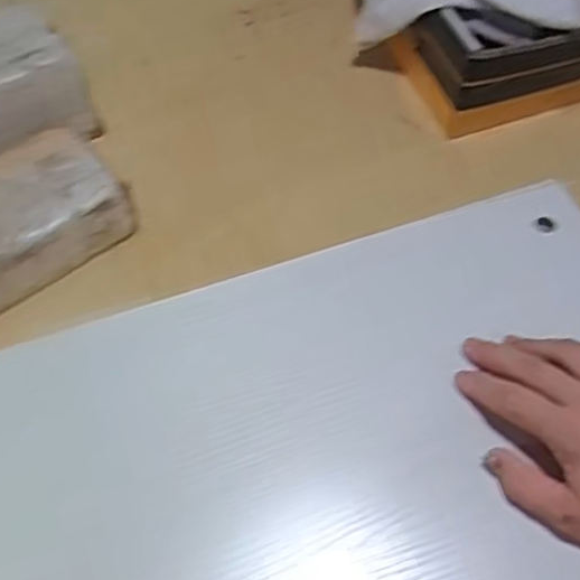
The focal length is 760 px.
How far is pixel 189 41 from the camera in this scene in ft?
2.655

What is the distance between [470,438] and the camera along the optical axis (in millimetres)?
549

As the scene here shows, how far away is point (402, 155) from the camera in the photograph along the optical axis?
72.8 centimetres

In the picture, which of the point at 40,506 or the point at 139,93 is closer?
the point at 40,506

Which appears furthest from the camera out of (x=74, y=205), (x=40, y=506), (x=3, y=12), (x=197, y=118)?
(x=197, y=118)

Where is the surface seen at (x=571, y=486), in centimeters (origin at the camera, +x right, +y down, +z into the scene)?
(15.0, 10.5, 40.0)

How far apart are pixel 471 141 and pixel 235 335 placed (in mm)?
309

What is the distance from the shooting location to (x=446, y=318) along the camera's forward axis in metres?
0.559

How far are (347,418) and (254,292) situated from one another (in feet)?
0.399

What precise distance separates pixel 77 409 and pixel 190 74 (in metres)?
0.383

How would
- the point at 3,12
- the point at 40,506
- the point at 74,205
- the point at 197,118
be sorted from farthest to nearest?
1. the point at 197,118
2. the point at 3,12
3. the point at 74,205
4. the point at 40,506

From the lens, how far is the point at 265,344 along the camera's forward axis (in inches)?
23.42

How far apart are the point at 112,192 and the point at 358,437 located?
28.3 centimetres

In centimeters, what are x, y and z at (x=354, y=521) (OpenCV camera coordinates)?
(5.0, 18.0, 57.6)

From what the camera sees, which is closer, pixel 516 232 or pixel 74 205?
pixel 516 232

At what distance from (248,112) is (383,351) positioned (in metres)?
0.309

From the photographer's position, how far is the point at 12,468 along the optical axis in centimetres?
53.4

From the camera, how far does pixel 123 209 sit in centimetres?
64.1

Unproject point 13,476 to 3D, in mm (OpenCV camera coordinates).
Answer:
(-199, 135, 534)

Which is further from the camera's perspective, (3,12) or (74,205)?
(3,12)

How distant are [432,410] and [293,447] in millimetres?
112

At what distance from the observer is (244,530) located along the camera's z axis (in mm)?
581

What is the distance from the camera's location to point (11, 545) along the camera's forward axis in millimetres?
520
